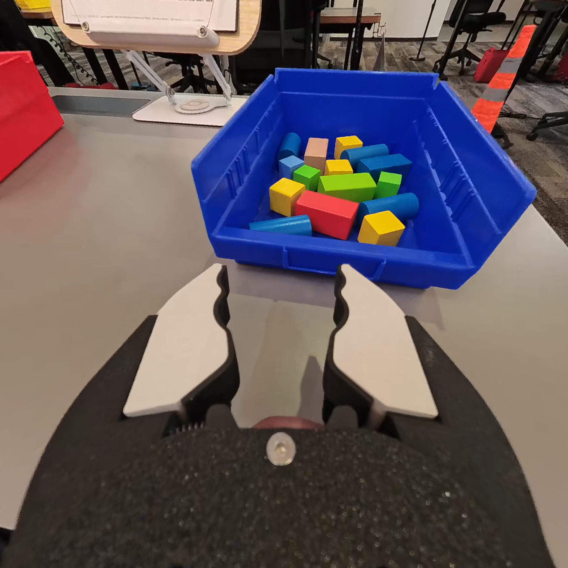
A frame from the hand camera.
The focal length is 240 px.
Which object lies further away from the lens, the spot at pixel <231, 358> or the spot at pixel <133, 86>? spot at pixel <133, 86>
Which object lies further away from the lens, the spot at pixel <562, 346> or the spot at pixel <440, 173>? spot at pixel <440, 173>
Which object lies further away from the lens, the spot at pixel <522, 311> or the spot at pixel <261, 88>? spot at pixel <261, 88>
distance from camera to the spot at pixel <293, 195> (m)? 0.265
